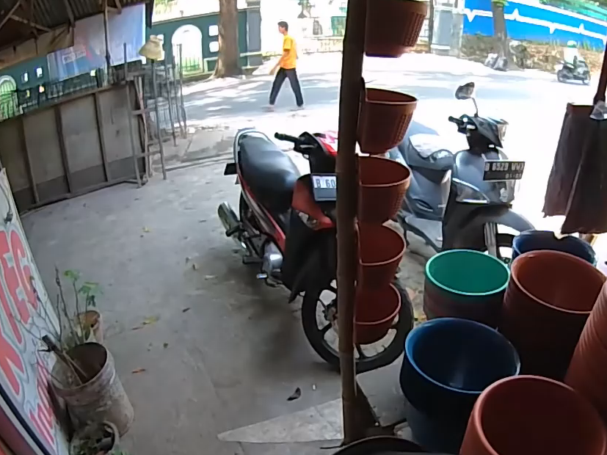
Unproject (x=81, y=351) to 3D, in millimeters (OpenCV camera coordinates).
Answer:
(-1032, 490, 1821)

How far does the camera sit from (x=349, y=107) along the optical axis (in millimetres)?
967

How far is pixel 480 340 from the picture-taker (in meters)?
1.086

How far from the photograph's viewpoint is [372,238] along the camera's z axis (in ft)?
3.570

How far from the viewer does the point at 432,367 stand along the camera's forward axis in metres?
1.148

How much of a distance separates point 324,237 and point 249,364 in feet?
2.521

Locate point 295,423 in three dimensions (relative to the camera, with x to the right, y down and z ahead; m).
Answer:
(-0.057, 0.823, 1.814)

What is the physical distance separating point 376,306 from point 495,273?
37.0cm

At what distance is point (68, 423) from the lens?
1.705m

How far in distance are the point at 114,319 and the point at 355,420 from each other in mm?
1816

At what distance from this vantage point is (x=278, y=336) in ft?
7.920

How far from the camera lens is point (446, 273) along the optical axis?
1.289 meters

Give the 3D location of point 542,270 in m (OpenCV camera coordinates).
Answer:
(0.636, 0.101, 1.092)

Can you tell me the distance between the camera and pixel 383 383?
4.742ft

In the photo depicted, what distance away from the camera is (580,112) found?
0.769m

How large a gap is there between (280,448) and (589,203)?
147.0 centimetres
